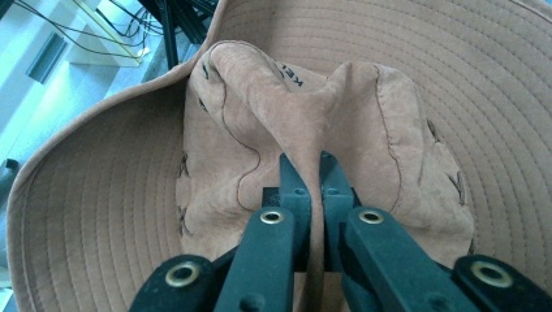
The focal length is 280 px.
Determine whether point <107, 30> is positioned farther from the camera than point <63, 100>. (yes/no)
No.
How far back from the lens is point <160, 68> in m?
About 1.45 m.
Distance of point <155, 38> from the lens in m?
About 1.52 m.
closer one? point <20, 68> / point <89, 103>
Point <20, 68>.
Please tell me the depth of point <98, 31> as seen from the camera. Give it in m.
About 1.25 m.
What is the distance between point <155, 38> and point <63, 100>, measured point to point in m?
About 0.62 m.
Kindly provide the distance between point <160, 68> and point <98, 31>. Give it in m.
About 0.30 m.
